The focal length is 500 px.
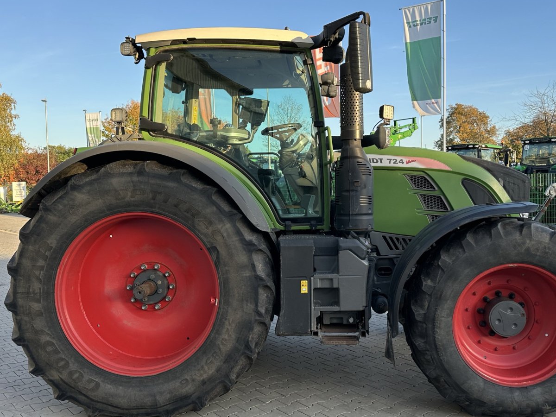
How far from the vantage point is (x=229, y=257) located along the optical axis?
3019mm

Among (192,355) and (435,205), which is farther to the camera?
(435,205)

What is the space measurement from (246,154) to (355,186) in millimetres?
781

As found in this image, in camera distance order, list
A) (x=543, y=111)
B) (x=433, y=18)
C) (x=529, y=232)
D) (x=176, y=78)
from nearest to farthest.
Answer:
(x=529, y=232) < (x=176, y=78) < (x=433, y=18) < (x=543, y=111)

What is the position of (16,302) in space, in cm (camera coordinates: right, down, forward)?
(-157, 57, 310)

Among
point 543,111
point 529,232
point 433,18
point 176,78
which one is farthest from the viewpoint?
point 543,111

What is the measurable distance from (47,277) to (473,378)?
2649mm

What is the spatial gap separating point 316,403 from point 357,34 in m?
2.36

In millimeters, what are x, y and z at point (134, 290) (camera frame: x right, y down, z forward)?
(-931, 534, 3302)

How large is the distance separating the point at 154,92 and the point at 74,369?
1845 mm

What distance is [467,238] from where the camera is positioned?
117 inches

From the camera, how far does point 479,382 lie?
2.95 metres

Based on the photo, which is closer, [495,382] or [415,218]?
[495,382]

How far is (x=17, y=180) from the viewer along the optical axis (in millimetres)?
51422

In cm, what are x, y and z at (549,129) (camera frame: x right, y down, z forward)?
(1611, -467, 2884)

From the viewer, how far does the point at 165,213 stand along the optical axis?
3.10m

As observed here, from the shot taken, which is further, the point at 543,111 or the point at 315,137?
the point at 543,111

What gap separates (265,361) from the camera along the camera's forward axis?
13.6 ft

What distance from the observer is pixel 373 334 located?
4714 millimetres

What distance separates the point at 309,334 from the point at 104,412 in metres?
1.33

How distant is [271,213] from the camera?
133 inches

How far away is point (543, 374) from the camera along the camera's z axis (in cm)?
299

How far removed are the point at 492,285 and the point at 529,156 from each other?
16437 millimetres
